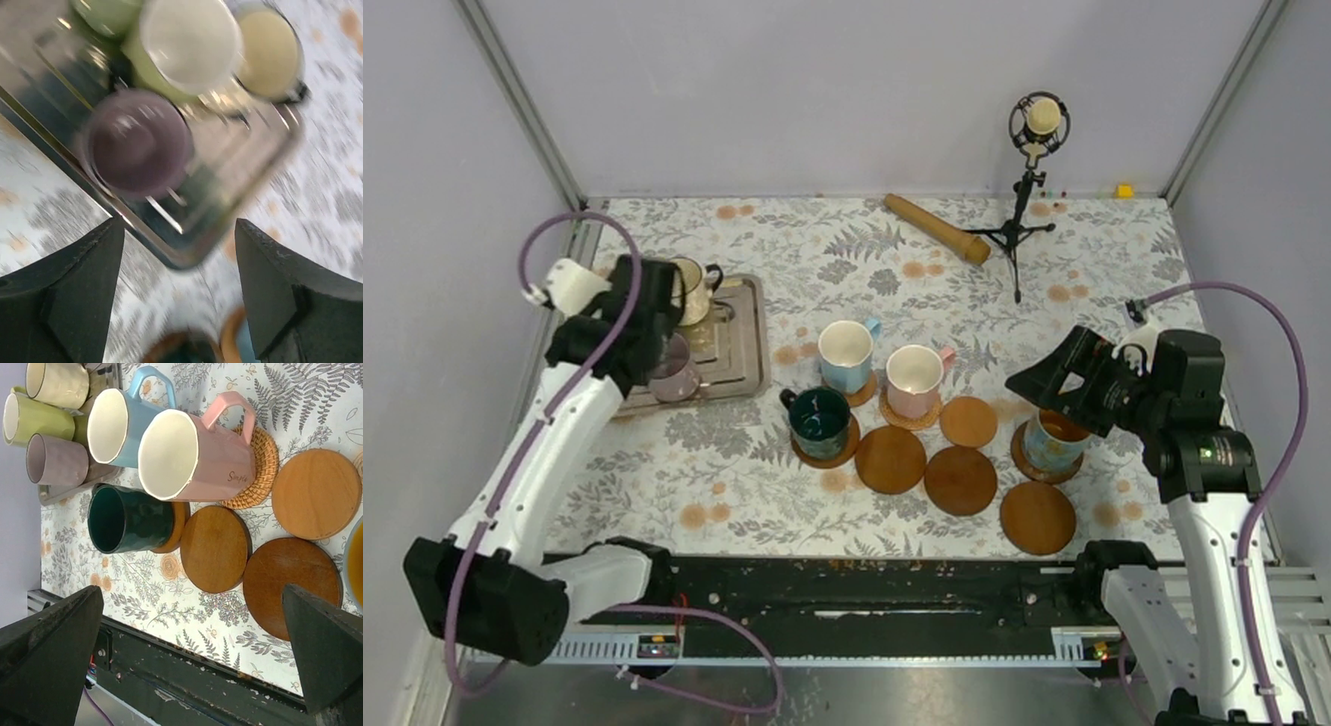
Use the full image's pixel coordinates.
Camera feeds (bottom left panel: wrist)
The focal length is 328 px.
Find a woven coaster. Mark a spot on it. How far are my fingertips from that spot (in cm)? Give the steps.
Where the fingertips would meet: pixel (191, 588), depth ≈ 14.9 cm
Woven coaster: pixel (259, 461), depth ≈ 36.3 cm
Ahead = object depth - fingertip depth = 36.3 - 14.9 = 21.4 cm
Right of the fingertips ≈ 7.4 cm
Down from the fingertips ≈ -11.5 cm
Total distance = sqrt(ahead^2 + right^2 + down^2) = sqrt(21.4^2 + 7.4^2 + (-11.5)^2) = 25.4 cm
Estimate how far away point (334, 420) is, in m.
0.314
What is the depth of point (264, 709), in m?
0.379
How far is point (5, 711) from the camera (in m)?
0.073
